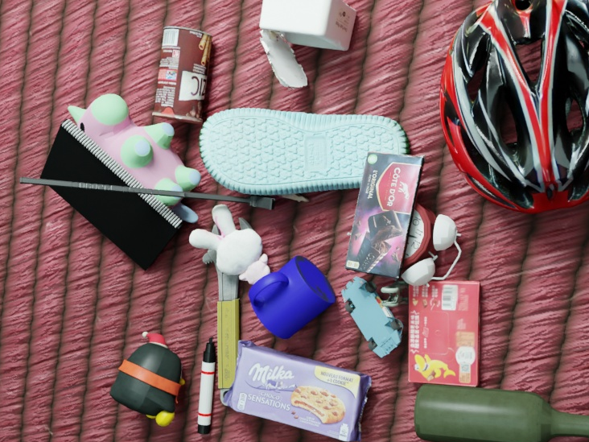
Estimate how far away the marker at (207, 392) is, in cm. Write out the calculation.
Opposite edges: (211, 337), (202, 434)
Real size parallel to the image plane ≈ 14.4 cm
Size in the image = √((211 - 202)² + (434 - 337)²) = 97 px
Focal length ≈ 740 px
Distance = focal length · real size / size in the image = 740 · 14.4 / 97 = 109.9 cm
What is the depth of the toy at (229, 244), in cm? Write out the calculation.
Opposite edges: (195, 229), (255, 282)
Real size parallel to the image plane ≈ 11.1 cm
Size in the image = √((255 - 195)² + (282 - 229)²) = 80 px
Distance = focal length · real size / size in the image = 740 · 11.1 / 80 = 102.7 cm
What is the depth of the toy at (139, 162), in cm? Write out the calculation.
Opposite edges: (69, 105), (196, 221)
Real size parallel to the image plane ≈ 24.8 cm
Size in the image = √((196 - 69)² + (221 - 105)²) = 172 px
Distance = focal length · real size / size in the image = 740 · 24.8 / 172 = 106.7 cm
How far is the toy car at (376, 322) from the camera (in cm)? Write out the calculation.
Opposite edges: (346, 283), (395, 348)
Real size parallel to the image plane ≈ 10.7 cm
Size in the image = √((395 - 346)² + (348 - 283)²) = 81 px
Distance = focal length · real size / size in the image = 740 · 10.7 / 81 = 97.8 cm
